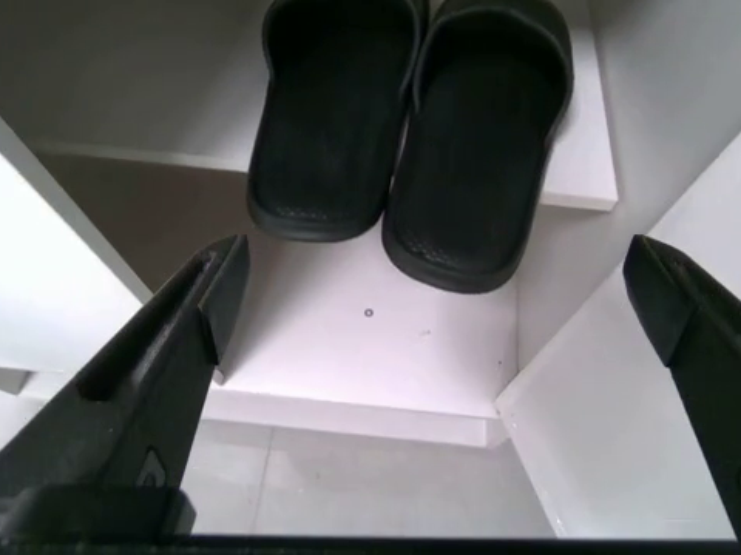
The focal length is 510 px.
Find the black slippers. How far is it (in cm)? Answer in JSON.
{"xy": [332, 125], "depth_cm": 24.8}
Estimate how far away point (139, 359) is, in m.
0.081
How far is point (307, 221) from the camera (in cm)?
23.4
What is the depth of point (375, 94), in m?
0.254
